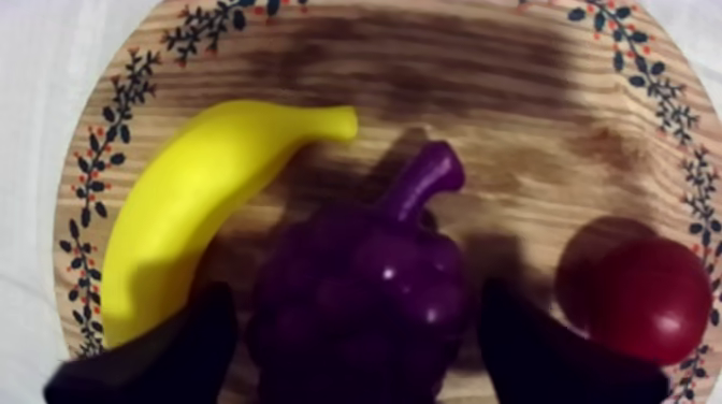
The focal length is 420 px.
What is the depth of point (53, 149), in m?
0.15
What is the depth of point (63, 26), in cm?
14.6
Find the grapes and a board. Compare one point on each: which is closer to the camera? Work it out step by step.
Grapes: at (372, 258), depth ≈ 9.7 cm
Board: at (450, 66), depth ≈ 13.5 cm
Comparison: 9.7 < 13.5
Closer: grapes
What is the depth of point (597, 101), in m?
0.13
